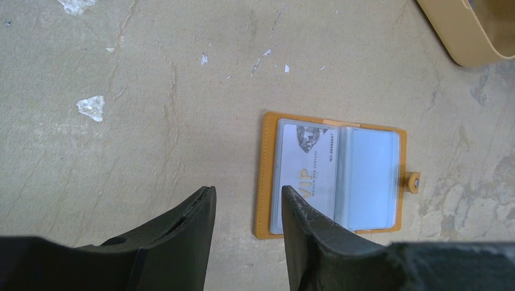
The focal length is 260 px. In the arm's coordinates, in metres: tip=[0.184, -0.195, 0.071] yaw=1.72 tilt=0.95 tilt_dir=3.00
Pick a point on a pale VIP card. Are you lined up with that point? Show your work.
Pale VIP card: pixel (308, 142)
Going straight down, the gripper lands at: (222, 184)
Error right in the image: about 0.071 m
Error up in the image: about 0.034 m
Image right, in the arm's axes = (cos(yaw), sin(yaw)) = (cos(1.72), sin(1.72)) = (-0.149, 0.989)
Image up, in the arm's axes = (-sin(yaw), cos(yaw)) = (-0.989, -0.149)
Move = error right * image right + error up * image up = 0.071 * (-0.149, 0.989) + 0.034 * (-0.989, -0.149) = (-0.044, 0.065) m
Goal = tip + move = (0.184, -0.195) + (-0.044, 0.065) = (0.140, -0.130) m
Length of the move = sqrt((-0.044)^2 + 0.065^2) = 0.078 m
Lined up (within 0.02 m)? 0.078 >= 0.02, so no
